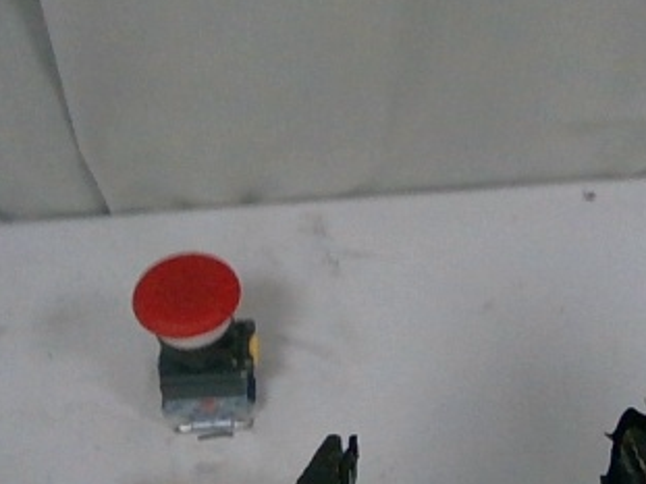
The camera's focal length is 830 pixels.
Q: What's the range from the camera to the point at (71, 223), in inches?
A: About 16.9 in.
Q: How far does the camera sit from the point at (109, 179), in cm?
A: About 40.2 cm.
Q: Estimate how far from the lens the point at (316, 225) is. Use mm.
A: About 424 mm.
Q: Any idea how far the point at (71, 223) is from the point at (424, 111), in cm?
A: About 18.9 cm.
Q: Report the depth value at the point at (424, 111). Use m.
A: About 0.377 m.
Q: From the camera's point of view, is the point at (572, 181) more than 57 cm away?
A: Nope.
